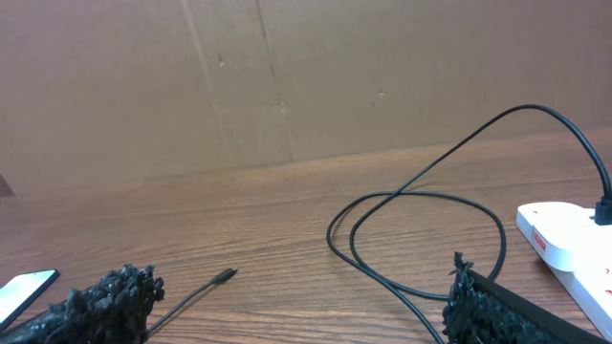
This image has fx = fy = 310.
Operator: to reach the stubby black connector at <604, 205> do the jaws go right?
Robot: yes
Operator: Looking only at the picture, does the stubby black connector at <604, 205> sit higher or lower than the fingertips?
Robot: higher
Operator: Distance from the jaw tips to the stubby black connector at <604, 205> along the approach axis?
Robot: 0.161 m
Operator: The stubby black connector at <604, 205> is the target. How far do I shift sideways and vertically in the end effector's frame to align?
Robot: right: 0.262 m, down: 0.068 m
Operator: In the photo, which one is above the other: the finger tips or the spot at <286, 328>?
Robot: the finger tips
